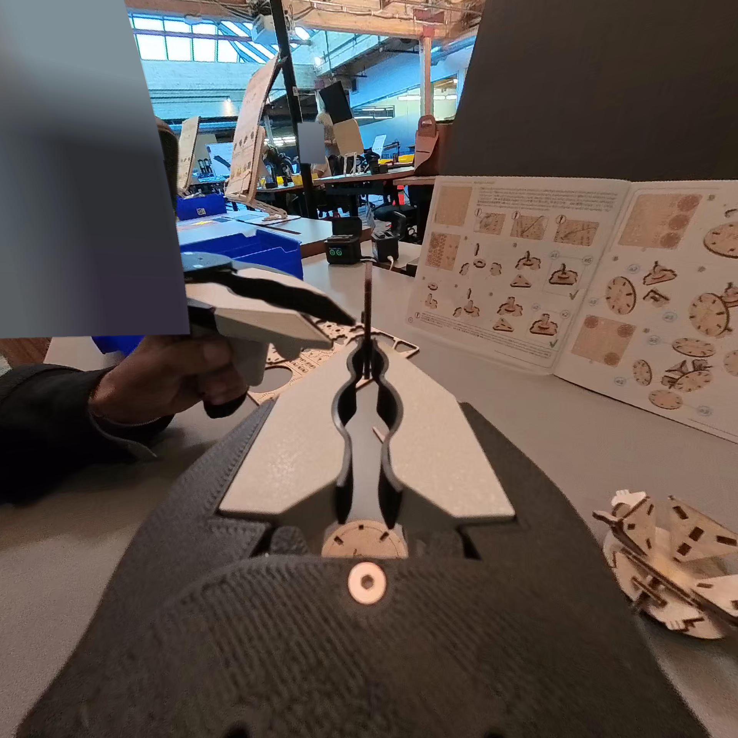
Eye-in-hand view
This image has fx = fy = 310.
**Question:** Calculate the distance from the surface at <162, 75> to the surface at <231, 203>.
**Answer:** 2.21 m

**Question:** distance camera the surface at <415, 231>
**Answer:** 2.65 m

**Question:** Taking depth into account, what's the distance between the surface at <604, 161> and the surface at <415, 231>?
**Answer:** 2.58 m

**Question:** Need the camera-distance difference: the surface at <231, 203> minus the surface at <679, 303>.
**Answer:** 4.57 m

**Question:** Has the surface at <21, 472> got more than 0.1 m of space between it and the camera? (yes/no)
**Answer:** Yes

